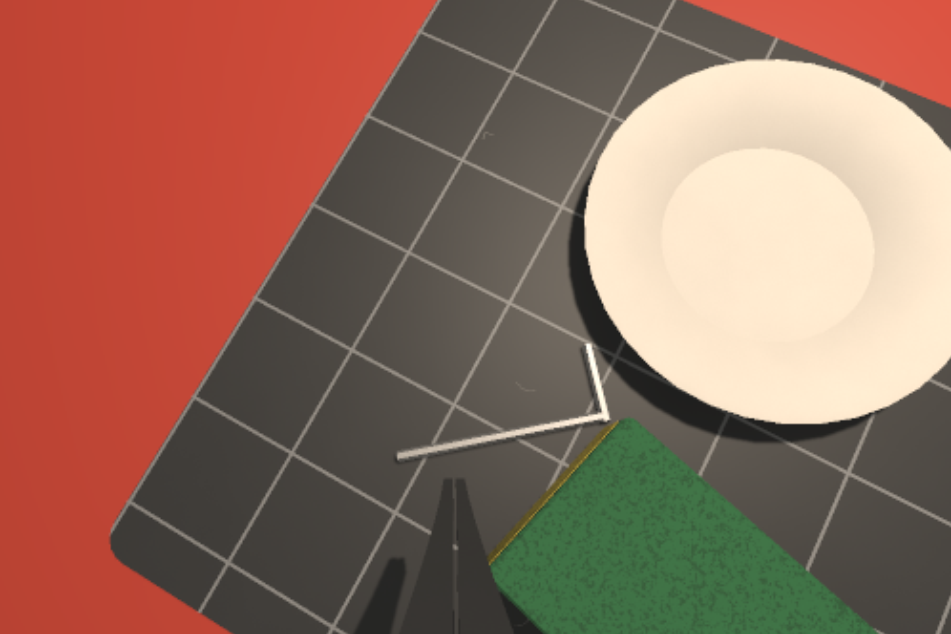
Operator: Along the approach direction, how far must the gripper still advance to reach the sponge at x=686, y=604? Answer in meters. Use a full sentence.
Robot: Only counting the approach direction, the sponge at x=686, y=604 is forward of the fingertip plane by 0.016 meters.
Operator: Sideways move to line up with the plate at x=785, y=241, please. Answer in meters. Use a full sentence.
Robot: Taken left-right from the claw, the plate at x=785, y=241 is located 0.127 meters right.
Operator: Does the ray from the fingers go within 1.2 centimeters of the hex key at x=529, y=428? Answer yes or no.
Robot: no
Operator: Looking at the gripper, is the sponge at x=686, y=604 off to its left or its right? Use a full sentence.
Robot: Compared with the jaws, the sponge at x=686, y=604 is off to the right.
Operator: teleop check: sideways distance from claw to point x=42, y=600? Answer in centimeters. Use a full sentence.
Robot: Laterally, point x=42, y=600 lies away from the gripper tips by 15.2 centimeters left.
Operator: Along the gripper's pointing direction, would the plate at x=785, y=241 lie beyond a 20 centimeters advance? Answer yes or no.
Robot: no
